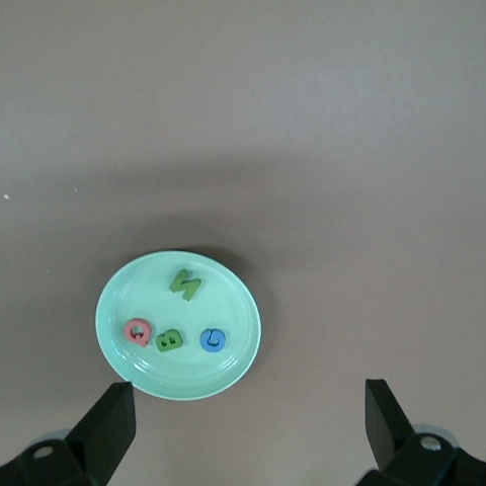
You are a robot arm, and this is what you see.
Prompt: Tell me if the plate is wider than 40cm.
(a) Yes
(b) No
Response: b

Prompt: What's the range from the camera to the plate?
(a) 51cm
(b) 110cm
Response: a

